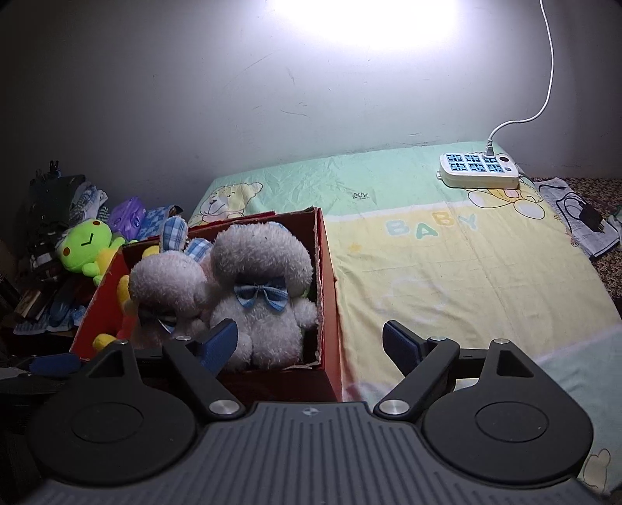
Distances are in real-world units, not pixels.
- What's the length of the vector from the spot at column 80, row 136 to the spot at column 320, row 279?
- Around 90.1cm.
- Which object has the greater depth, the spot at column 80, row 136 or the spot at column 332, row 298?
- The spot at column 80, row 136, by depth.
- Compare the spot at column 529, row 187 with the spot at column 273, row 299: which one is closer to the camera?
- The spot at column 273, row 299 is nearer.
